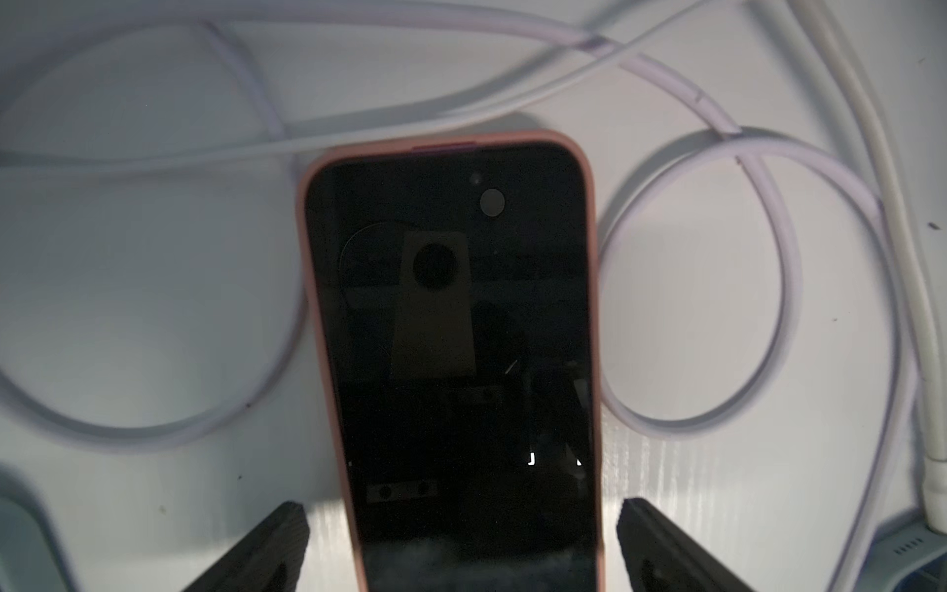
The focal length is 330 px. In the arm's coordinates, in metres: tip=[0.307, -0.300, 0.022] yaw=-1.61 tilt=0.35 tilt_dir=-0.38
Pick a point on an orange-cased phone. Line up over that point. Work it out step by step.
Orange-cased phone: pixel (451, 333)
Where the gripper would land: (465, 496)
Gap right in the picture ≈ -0.004 m
Gap up in the picture ≈ 0.046 m
Picture right, in the arm's axes = (cos(yaw), sin(yaw)) = (cos(-1.61), sin(-1.61)) = (-0.039, -0.999)
Picture up, in the arm's axes = (-sin(yaw), cos(yaw)) = (0.999, -0.039)
Move = gap right × picture right + gap up × picture up = -0.004 × (-0.039, -0.999) + 0.046 × (0.999, -0.039) = (0.046, 0.002) m
Target = tip + move = (0.307, -0.300) + (0.046, 0.002) = (0.353, -0.298) m
Distance to move = √(0.046² + 0.002²) = 0.046 m
Lined up before the move (within 0.02 m)? 0.046 ≥ 0.02, so no
